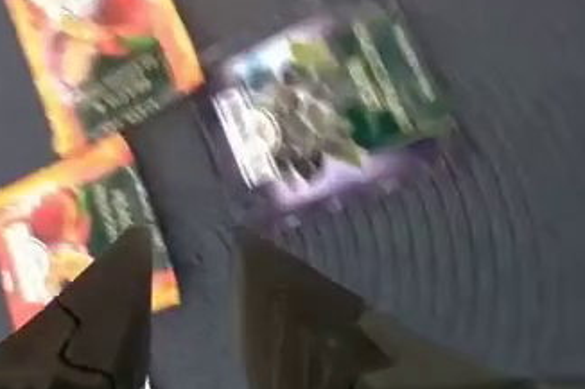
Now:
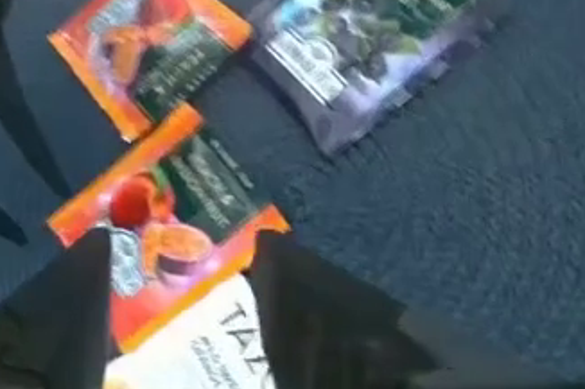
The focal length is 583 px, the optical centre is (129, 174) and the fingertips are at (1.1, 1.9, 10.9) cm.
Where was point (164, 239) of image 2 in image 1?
[71, 264]
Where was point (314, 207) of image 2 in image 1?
[211, 279]
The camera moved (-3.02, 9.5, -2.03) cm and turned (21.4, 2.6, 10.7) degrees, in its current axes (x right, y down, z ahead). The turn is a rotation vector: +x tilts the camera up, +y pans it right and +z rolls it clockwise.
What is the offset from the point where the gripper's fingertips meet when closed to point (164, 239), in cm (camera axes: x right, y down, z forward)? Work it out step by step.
Match in image 1: (71, 264)
Lens distortion: small
Without the rotation = (71, 264) rotated by (-21.4, -2.6, -10.7) degrees = (76, 527)
Shift in y = 527 - 239 = 288 px
Pixels from centre = 527 - 174 = 353 px
Depth = (focal length * move down - pixels from centre * move ahead) / shift = (583 * 9.5 - 353 * (-2.03)) / 288 = (5538.5 - (-716.59)) / 288 = 6255.09 / 288 = 21.7 cm
Right of the camera = (x - centre x) * depth / focal length = (164 - 129) * 21.7 / 583 = 1.3 cm
Down from the camera = (y - centre y) * depth / focal length = (239 - 174) * 21.7 / 583 = 2.4 cm
Offset = (right, down, depth) - fingertips = (1.3, 2.4, 21.7) - (1.1, 1.9, 10.9) = (0.2, 0.5, 10.8) cm
Would the fingertips close on that exact spot? no
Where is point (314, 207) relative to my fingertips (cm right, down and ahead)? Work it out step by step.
Match in image 1: (211, 279)
Lens distortion: small
Without the rotation = (211, 279) rotated by (-21.4, -2.6, -10.7) degrees = (237, 511)
Shift in y = 511 - 207 = 304 px
Pixels from centre = 511 - 174 = 337 px
Depth = (focal length * move down - pixels from centre * move ahead) / shift = (583 * 9.5 - 337 * (-2.03)) / 304 = (5538.5 - (-684.11)) / 304 = 6222.61 / 304 = 20.5 cm
Right of the camera = (x - centre x) * depth / focal length = (314 - 129) * 20.5 / 583 = 6.5 cm
Down from the camera = (y - centre y) * depth / focal length = (207 - 174) * 20.5 / 583 = 1.2 cm
Offset = (right, down, depth) - fingertips = (6.5, 1.2, 20.5) - (1.1, 1.9, 10.9) = (5.4, -0.7, 9.6) cm
Would the fingertips close on that exact spot? no
